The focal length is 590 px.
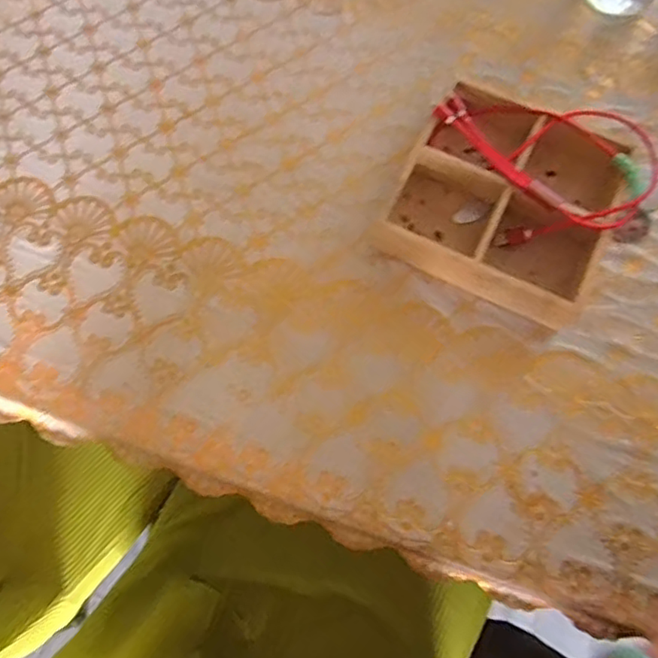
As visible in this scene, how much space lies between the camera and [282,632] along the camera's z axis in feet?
2.40

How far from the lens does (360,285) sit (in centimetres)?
59.7

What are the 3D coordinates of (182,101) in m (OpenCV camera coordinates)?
(-0.170, -0.258, 0.654)

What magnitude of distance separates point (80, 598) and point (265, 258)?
0.52m

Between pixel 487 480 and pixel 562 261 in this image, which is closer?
pixel 487 480

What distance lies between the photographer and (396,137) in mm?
662

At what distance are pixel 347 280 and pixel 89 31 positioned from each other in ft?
1.45

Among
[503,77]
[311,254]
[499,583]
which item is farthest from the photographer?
[503,77]

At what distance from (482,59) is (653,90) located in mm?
190

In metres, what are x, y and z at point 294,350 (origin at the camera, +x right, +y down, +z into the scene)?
(-0.038, 0.021, 0.577)

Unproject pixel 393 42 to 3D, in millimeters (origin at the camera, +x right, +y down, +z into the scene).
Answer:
(70, -336, 707)

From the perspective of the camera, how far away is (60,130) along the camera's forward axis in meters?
0.63

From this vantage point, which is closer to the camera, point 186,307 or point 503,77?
point 186,307

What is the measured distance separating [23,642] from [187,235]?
0.52 m

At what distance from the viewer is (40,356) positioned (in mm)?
541

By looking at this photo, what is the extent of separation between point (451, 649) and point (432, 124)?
0.62 m

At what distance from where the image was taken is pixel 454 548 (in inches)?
20.65

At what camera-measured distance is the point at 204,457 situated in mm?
531

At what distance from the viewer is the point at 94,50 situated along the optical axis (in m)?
0.67

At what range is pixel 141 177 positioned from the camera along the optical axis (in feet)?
2.02

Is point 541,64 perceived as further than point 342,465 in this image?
Yes

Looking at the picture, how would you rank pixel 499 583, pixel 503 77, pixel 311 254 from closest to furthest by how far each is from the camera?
1. pixel 499 583
2. pixel 311 254
3. pixel 503 77

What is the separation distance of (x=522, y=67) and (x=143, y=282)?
0.50m
